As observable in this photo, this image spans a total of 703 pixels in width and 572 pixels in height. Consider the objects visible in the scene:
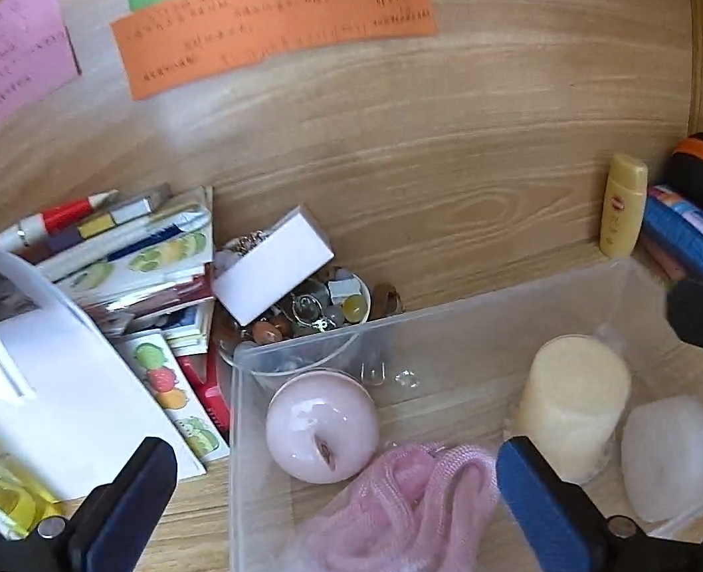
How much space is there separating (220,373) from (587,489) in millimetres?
235

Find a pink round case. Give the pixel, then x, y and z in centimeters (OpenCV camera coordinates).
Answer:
[323,427], at (-1.4, 7.0, 19.4)

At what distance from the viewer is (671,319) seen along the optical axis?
0.287ft

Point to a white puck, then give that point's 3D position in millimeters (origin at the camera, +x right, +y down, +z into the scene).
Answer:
(668, 457), at (151, 75, 136)

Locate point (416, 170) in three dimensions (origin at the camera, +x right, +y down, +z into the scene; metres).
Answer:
(0.050, -0.089, 0.303)

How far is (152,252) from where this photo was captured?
7.87 inches

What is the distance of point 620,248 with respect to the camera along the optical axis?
1.109 feet

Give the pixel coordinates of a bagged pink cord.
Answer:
(398, 537)

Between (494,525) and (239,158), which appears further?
(239,158)

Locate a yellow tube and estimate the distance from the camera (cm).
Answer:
[622,206], 31.5 cm

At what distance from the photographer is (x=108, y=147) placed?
9.25 inches

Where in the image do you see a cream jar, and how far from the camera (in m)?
[574, 406], 0.163 m

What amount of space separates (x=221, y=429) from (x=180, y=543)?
3.19 inches

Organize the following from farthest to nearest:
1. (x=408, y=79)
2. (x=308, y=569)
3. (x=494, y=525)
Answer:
(x=408, y=79)
(x=494, y=525)
(x=308, y=569)

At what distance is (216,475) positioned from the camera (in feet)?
0.785

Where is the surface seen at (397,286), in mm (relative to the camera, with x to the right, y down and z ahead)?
(40, 1, 353)

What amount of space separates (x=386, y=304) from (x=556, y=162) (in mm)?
203

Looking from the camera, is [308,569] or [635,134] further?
[635,134]

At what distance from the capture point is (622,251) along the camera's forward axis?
0.339m

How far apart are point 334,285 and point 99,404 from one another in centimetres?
16.9

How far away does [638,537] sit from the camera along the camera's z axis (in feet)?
0.182

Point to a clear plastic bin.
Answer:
(245, 497)

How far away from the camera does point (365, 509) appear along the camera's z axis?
0.161 meters
